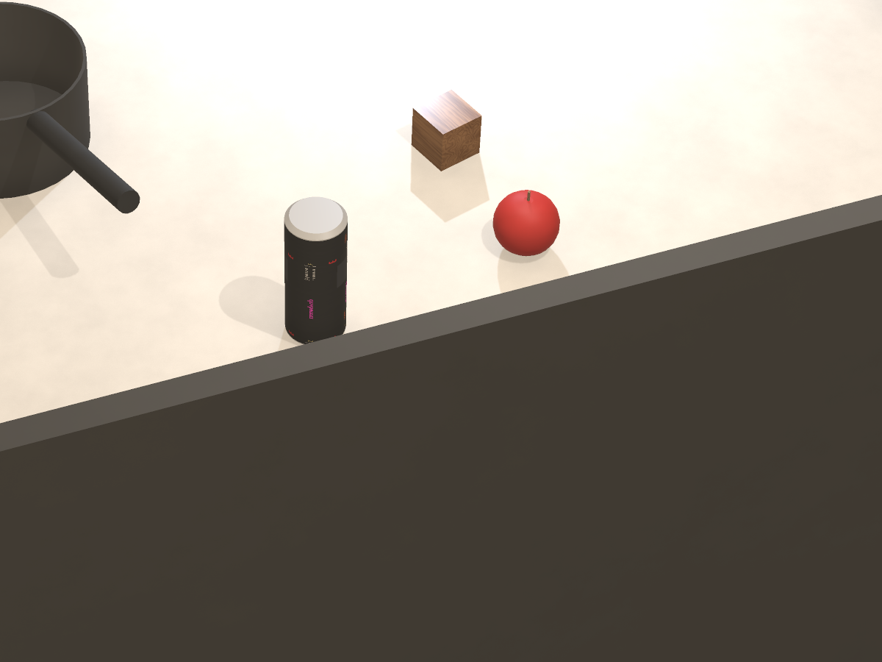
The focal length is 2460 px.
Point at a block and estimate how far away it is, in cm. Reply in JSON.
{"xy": [446, 130], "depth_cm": 226.5}
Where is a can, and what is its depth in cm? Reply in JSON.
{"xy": [315, 269], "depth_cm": 205.8}
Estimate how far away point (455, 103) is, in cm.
229.2
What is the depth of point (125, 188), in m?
2.08
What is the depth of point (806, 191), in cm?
229.4
